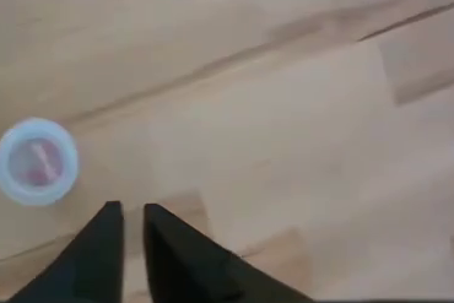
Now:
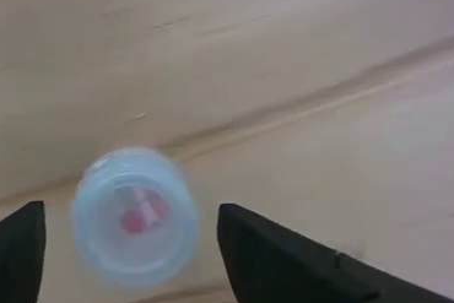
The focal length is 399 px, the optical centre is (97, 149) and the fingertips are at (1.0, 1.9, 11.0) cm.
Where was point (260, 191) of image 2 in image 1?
[132, 154]
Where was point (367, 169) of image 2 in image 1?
[203, 136]
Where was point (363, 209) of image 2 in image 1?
[202, 163]
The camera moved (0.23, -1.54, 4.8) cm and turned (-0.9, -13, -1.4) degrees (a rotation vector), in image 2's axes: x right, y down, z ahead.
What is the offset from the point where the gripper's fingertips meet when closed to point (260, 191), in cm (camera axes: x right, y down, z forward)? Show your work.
Same point in image 1: (132, 154)
Lens distortion: small
With the camera's turn undone = (132, 154) rotated by (0.9, 13, 1.4) degrees = (227, 150)
Shift in y = 150 - 191 = -41 px
Pixels from centre = 150 - 149 = 1 px
Depth = (focal length × move down - pixels from centre × move ahead) / shift = (399 × (-1.54) - 1 × 4.8) / (-41) = (-614.46 - 4.8) / (-41) = -619.26 / (-41) = 15.1 cm
Right of the camera = (x - centre x) × depth / focal length = (260 - 97) × 15.1 / 399 = 6.2 cm
Down from the camera = (y - centre y) × depth / focal length = (191 - 149) × 15.1 / 399 = 1.6 cm
Offset = (right, down, depth) - fingertips = (6.2, 1.6, 15.1) - (1.0, 1.9, 11.0) = (5.2, -0.3, 4.1) cm
Would the fingertips close on that exact spot? no
